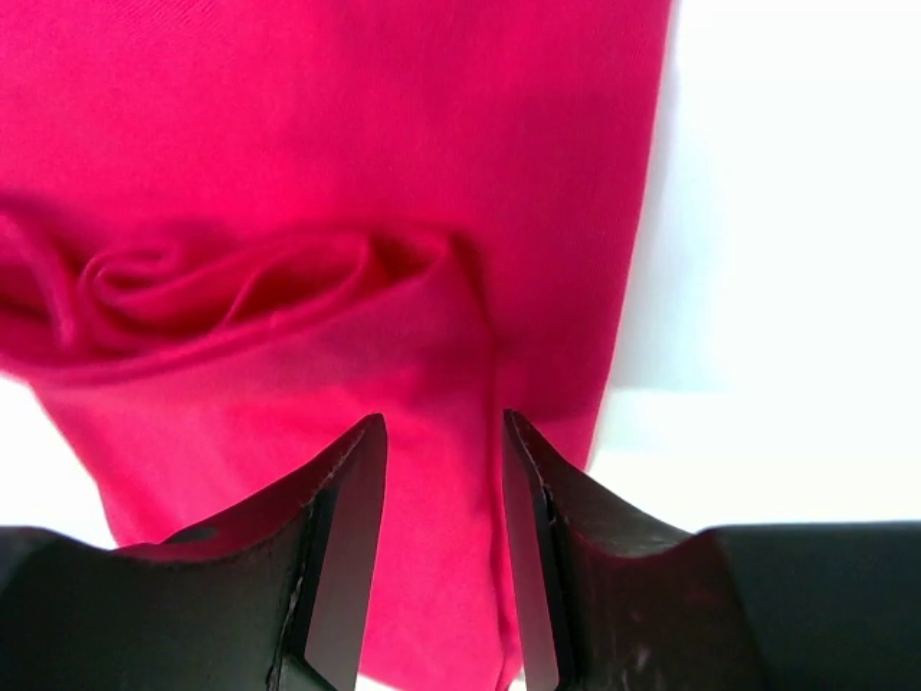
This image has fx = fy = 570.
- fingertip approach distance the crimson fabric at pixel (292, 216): 36 millimetres
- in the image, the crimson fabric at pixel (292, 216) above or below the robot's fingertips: Above
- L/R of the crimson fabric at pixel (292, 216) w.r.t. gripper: Left
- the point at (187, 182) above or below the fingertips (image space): Above
